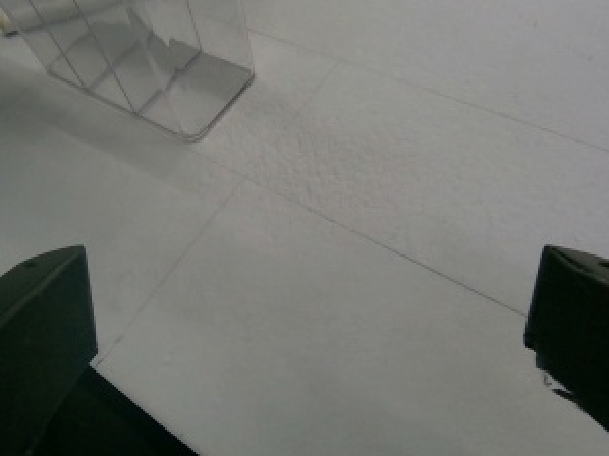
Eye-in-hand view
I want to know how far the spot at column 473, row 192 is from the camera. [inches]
8.0 inches
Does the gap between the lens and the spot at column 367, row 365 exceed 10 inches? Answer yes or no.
no
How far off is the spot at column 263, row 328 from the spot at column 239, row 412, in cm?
3.3 centimetres
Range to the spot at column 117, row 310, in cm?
18.4 centimetres
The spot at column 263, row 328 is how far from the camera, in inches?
7.0 inches
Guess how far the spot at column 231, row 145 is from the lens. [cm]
22.4 centimetres
